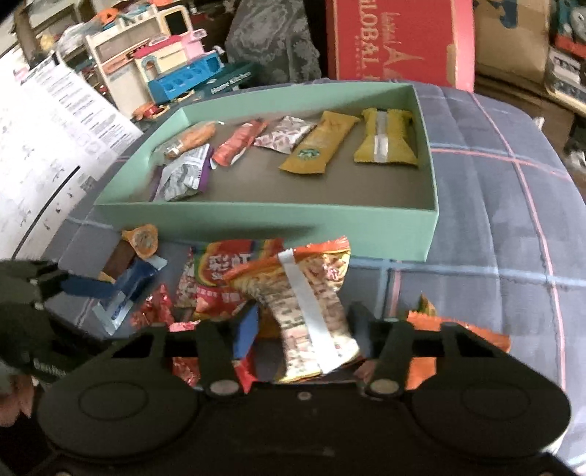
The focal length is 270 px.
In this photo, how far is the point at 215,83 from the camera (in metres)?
0.819

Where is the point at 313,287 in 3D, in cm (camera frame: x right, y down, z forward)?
(0.5, 2.3, 13.4)

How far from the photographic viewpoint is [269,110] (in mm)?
383

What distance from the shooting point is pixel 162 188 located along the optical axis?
330mm

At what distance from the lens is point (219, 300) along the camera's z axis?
0.187 m

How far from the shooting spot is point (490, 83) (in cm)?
44.7

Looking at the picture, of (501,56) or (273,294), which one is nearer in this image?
(273,294)

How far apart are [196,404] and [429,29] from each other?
0.658 metres

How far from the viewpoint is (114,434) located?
0.107ft

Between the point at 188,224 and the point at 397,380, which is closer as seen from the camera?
the point at 397,380

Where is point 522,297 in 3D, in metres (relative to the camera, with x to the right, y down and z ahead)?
(0.175, 0.046, 0.163)

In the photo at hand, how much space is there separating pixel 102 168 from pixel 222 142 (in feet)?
1.333

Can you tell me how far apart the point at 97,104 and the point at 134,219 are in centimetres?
59.6

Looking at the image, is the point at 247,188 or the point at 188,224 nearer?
the point at 188,224

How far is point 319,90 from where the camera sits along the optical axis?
0.340 metres

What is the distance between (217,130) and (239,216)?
0.276m

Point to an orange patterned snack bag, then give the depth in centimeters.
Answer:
[311,311], 12.6 centimeters

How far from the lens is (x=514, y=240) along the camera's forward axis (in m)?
0.195

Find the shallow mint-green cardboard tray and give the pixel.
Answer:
(256, 220)
